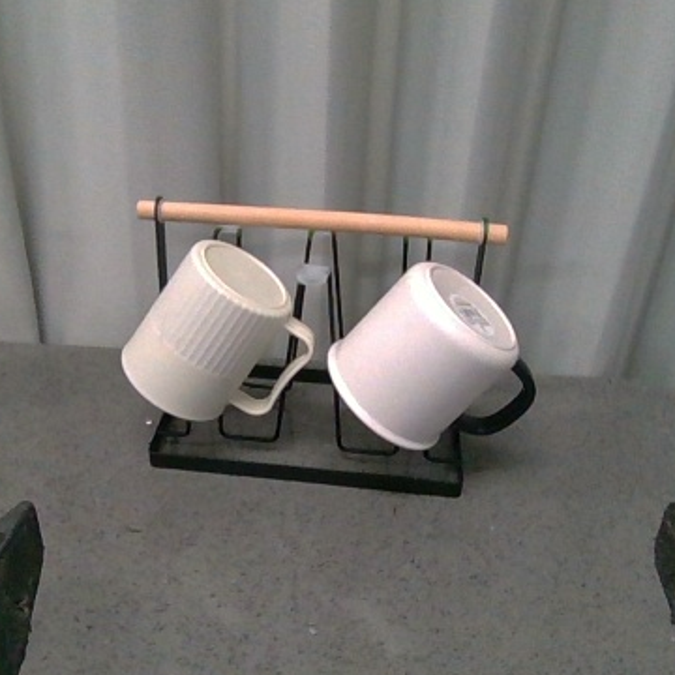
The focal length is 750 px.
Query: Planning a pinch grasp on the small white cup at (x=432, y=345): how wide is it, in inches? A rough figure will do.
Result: 4 inches.
